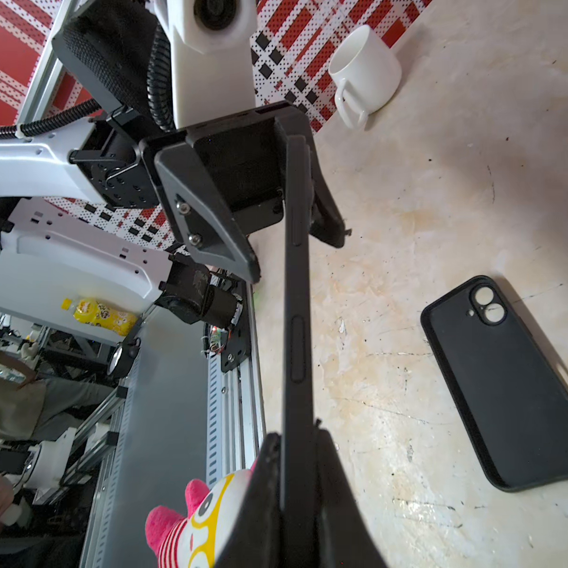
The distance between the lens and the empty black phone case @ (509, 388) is 0.25 meters.
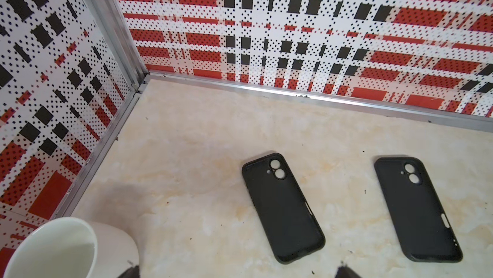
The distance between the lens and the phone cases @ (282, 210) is 0.30 meters.
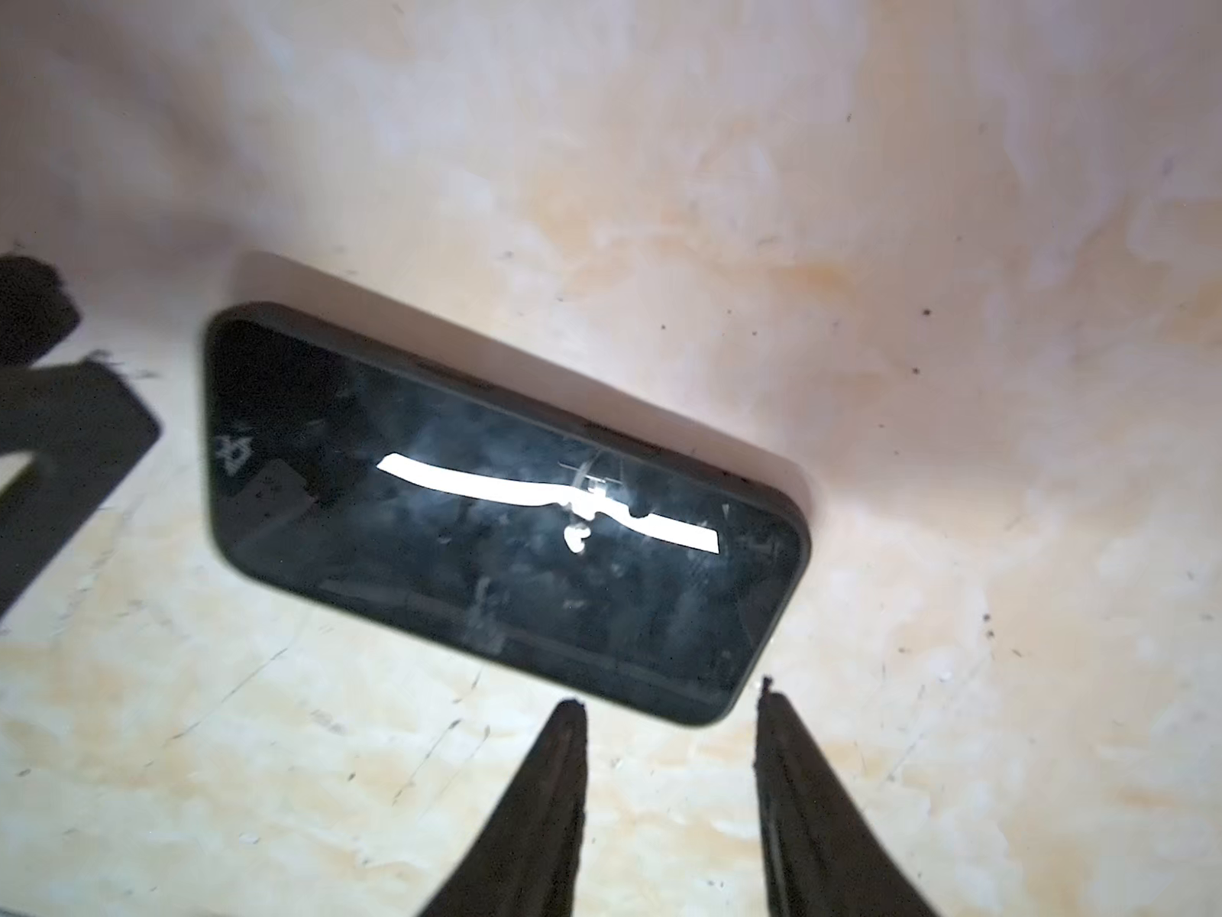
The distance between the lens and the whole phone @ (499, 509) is 0.13 meters.
